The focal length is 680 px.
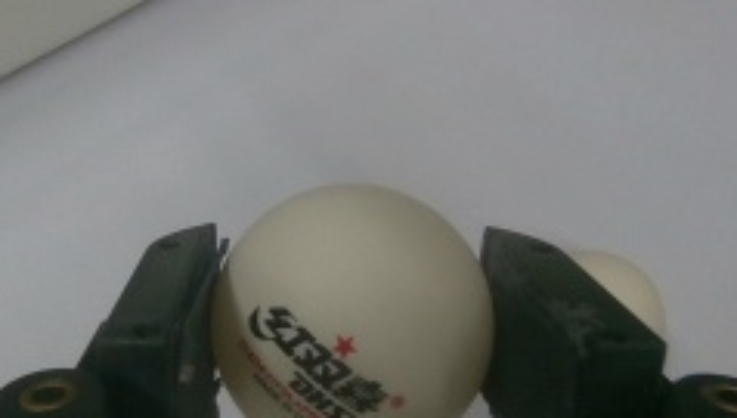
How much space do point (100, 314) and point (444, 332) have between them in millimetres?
178

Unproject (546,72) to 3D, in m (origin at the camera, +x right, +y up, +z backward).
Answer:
(0.071, 0.055, -0.289)

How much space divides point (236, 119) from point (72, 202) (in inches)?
2.78

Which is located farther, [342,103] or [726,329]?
[342,103]

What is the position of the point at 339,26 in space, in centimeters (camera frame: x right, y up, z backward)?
(-1.4, 7.8, -29.3)

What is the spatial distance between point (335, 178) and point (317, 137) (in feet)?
0.07

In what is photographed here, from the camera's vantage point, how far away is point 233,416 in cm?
20.4

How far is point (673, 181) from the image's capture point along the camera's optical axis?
0.875ft

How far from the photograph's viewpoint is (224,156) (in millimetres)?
254

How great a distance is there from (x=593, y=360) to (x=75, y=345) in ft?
0.61

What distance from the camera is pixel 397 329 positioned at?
6.7 centimetres

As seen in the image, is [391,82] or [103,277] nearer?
[103,277]

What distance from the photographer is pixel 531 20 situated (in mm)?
304

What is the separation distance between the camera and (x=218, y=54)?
0.28m

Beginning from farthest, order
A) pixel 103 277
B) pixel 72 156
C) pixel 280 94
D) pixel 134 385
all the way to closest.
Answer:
pixel 280 94 → pixel 72 156 → pixel 103 277 → pixel 134 385

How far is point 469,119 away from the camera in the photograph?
0.898 feet

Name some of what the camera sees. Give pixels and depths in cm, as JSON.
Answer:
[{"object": "ball", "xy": [354, 326], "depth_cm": 6.6}]

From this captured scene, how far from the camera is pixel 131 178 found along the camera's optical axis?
24.5 centimetres
